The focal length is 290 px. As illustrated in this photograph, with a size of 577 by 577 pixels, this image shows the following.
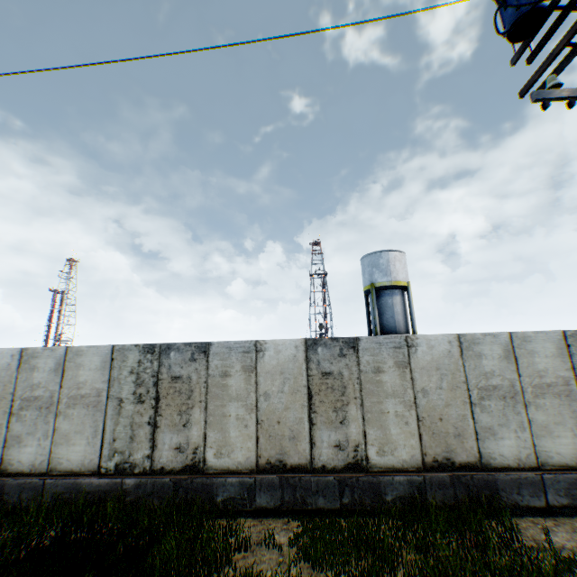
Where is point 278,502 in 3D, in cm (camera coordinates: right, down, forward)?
(-23, 467, 629)

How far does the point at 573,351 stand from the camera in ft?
22.1

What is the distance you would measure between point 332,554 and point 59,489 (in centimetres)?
623

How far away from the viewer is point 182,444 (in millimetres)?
6723

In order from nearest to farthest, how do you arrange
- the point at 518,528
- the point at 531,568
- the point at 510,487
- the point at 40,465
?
the point at 531,568, the point at 518,528, the point at 510,487, the point at 40,465

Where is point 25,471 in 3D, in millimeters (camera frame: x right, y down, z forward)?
(-6167, 4284, 6770)

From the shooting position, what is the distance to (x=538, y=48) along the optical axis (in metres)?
4.66

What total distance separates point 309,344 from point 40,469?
6962mm

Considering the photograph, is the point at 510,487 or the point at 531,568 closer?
the point at 531,568

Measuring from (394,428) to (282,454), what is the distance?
2.61 meters

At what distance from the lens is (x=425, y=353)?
6.91 meters

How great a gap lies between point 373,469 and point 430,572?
2.46m

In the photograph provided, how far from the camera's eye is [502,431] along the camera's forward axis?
6418mm

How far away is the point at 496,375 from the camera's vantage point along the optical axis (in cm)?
670

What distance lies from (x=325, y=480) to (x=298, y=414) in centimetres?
146

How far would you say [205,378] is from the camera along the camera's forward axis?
7059mm

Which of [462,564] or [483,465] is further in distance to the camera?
[483,465]

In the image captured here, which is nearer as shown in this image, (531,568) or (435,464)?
(531,568)

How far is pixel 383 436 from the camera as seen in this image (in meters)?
6.52

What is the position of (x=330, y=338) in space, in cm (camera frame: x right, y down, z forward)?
(103, 124, 712)

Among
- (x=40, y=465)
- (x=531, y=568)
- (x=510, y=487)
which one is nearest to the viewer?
(x=531, y=568)

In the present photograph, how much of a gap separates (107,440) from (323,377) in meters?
5.32

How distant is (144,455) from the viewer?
6.71 metres
